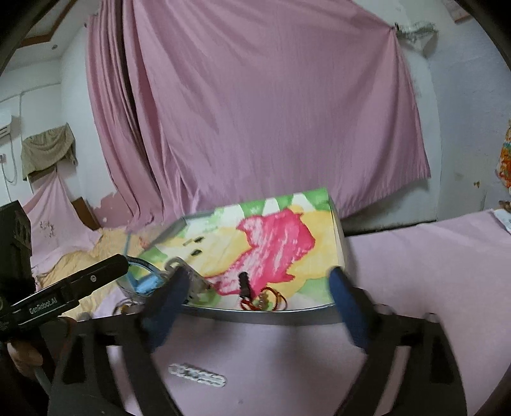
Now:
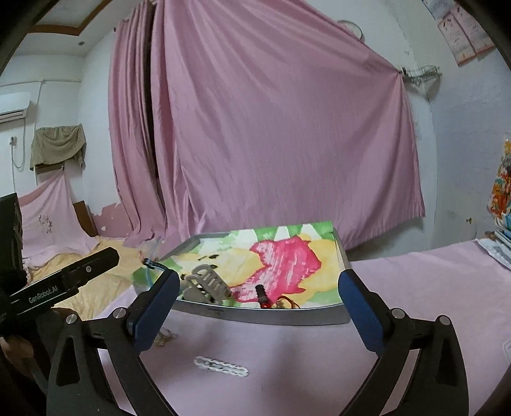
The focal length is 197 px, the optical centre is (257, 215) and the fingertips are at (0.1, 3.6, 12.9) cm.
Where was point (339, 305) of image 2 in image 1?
[330, 306]
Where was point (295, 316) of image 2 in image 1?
[279, 317]
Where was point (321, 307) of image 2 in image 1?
[308, 309]
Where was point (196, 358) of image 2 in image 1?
[171, 365]
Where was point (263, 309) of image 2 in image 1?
[241, 310]
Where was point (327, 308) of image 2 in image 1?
[316, 310]
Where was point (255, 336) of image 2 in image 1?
[236, 339]
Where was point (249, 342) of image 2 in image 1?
[228, 346]
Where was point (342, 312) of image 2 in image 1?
[333, 312]
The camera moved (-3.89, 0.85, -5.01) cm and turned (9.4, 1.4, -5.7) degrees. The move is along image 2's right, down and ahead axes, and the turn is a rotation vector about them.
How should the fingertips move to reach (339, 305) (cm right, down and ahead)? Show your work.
In image 1: (330, 306)
Lens distortion: large, but it mostly cancels out here
With the camera's turn undone = (330, 306) rotated by (-9.4, -1.4, 5.7) degrees = (320, 355)
Disparity in y = 355 - 305 = 50 px
Pixels from centre = 355 - 215 = 140 px
Depth = (focal length × move down - pixels from centre × move ahead) / disparity = (197 × 0.85 - 140 × (-5.01)) / 50 = (167.45 - (-701.4)) / 50 = 868.85 / 50 = 17.4 cm
Right of the camera ≈ 8.4 cm
Down from the camera ≈ 9.2 cm
From the fingertips = (right, down, depth) - fingertips = (8.4, 9.2, 17.4) - (0.1, 3.6, 12.9) = (8.3, 5.6, 4.5) cm
Between the fingers? no
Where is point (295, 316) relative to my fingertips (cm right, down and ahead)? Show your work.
In image 1: (279, 317)
Lens distortion: large, but it mostly cancels out here
With the camera's turn undone = (279, 317) rotated by (-9.4, -1.4, 5.7) degrees = (263, 364)
Disparity in y = 364 - 316 = 48 px
Pixels from centre = 364 - 215 = 149 px
Depth = (focal length × move down - pixels from centre × move ahead) / disparity = (197 × 0.85 - 149 × (-5.01)) / 48 = (167.45 - (-746.49)) / 48 = 913.94 / 48 = 19.0 cm
Right of the camera ≈ 4.2 cm
Down from the camera ≈ 10.8 cm
From the fingertips = (right, down, depth) - fingertips = (4.2, 10.8, 19.0) - (0.1, 3.6, 12.9) = (4.1, 7.2, 6.1) cm
Between the fingers? no
